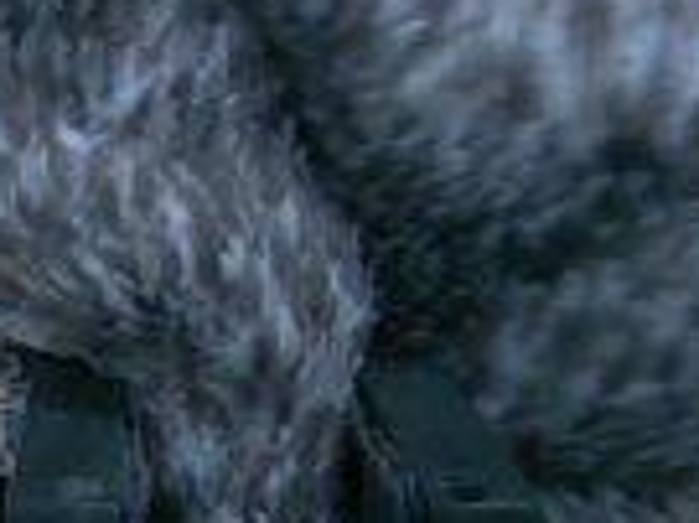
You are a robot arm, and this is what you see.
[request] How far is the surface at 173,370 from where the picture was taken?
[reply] Estimated at 88 mm.
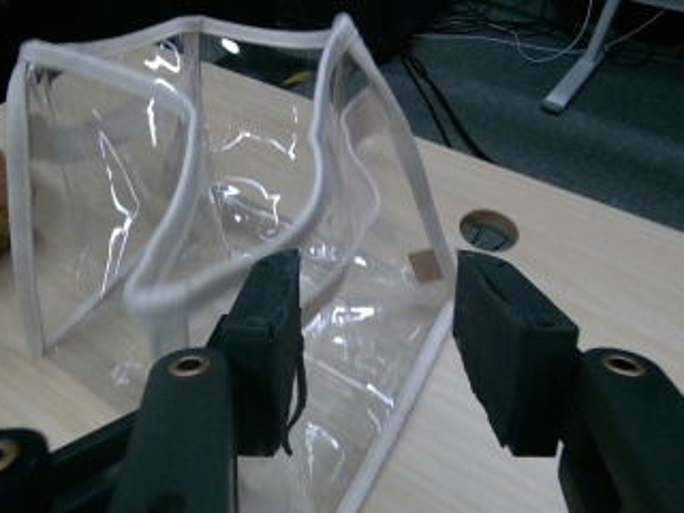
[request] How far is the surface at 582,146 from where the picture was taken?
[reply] Estimated at 1474 mm.
